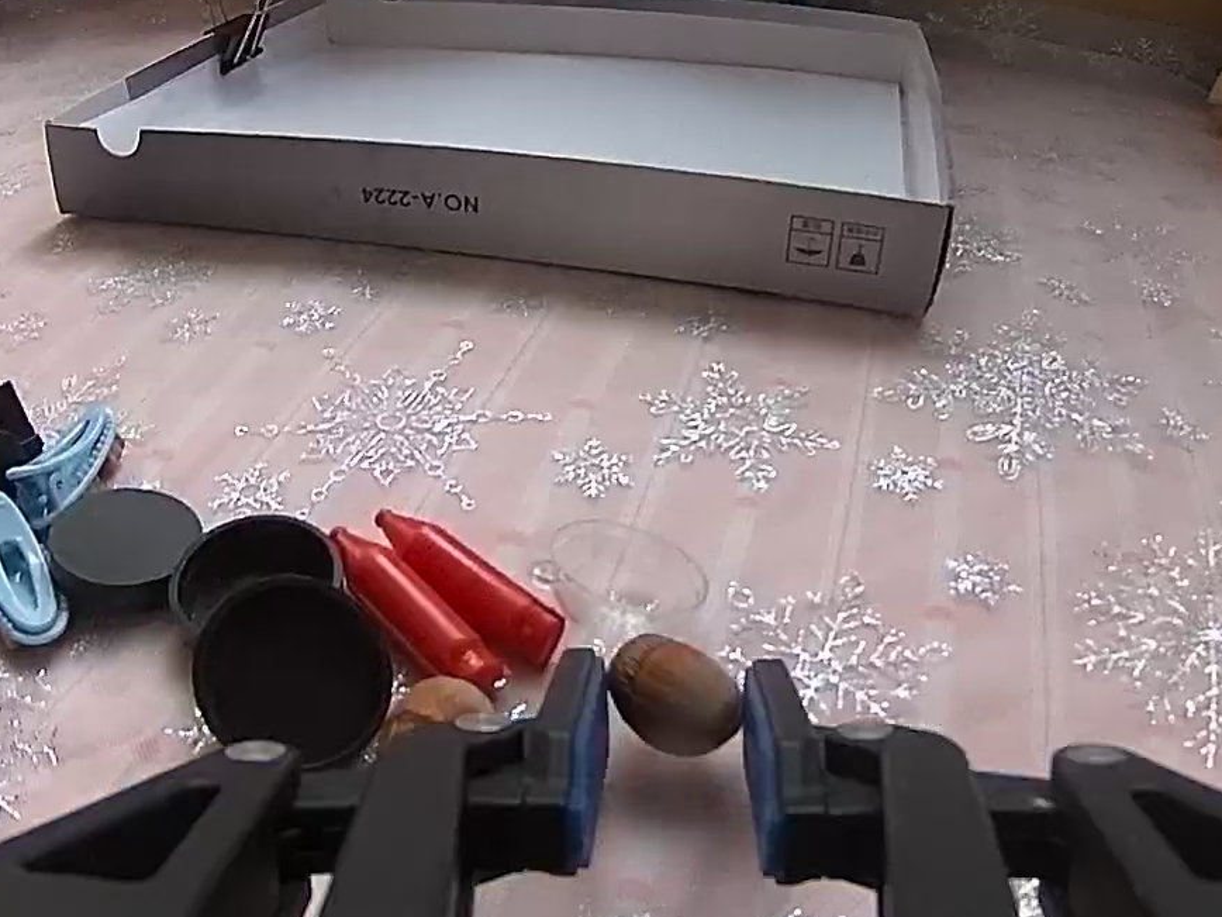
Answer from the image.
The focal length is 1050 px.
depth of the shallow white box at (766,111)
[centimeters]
Its depth is about 42.6 centimeters.
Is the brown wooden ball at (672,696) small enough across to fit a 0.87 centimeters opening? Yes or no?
no
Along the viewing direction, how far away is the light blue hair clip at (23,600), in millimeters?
The light blue hair clip at (23,600) sits about 178 millimeters away.
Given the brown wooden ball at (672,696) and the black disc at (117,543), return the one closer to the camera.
The brown wooden ball sits closer.
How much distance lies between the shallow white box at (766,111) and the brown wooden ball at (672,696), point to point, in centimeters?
I'd say 33.1 centimeters.
